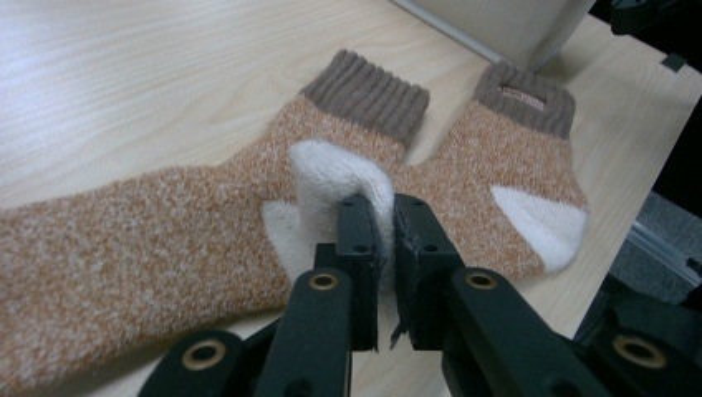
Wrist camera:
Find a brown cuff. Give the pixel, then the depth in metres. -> x=530, y=98, 0.30 m
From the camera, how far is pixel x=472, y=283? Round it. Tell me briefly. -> Its depth is about 0.07 m.
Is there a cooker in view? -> no
